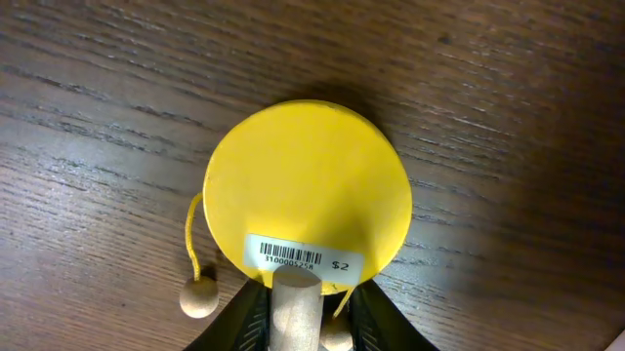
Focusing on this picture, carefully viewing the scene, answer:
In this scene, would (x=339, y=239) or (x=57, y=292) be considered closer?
(x=339, y=239)

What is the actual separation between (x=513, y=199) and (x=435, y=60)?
4.2 centimetres

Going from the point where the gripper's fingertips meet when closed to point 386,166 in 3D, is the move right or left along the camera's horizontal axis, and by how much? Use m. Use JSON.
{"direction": "right", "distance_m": 0.017}

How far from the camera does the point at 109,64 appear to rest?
0.247ft

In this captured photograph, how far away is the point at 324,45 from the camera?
0.230 ft

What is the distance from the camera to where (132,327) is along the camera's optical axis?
111 millimetres

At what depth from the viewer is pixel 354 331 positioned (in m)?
0.085

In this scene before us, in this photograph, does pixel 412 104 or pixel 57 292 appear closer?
pixel 412 104

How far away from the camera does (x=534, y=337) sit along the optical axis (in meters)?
0.100

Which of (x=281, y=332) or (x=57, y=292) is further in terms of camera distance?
(x=57, y=292)

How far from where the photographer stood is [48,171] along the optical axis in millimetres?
88

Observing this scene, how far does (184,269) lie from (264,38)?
0.072m

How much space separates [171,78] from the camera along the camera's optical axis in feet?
0.247

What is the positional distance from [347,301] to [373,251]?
0.023m

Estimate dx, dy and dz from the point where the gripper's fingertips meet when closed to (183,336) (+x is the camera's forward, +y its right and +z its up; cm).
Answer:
(1.6, -4.5, -2.3)

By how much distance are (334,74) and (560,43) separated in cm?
4.8

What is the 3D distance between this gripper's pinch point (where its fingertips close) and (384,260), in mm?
29

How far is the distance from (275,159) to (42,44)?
0.063 m

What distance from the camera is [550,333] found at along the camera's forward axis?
9.9cm

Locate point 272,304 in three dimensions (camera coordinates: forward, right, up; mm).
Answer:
(80, -10, -33)

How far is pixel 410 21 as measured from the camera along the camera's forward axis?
0.220 ft

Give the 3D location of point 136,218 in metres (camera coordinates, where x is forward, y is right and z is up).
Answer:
(0.092, -0.052, -0.012)

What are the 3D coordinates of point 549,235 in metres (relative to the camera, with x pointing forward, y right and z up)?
(0.085, 0.064, -0.016)

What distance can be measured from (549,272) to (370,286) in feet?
0.176

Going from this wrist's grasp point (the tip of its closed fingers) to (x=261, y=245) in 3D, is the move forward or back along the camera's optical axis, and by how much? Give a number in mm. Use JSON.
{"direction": "back", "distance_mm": 18}
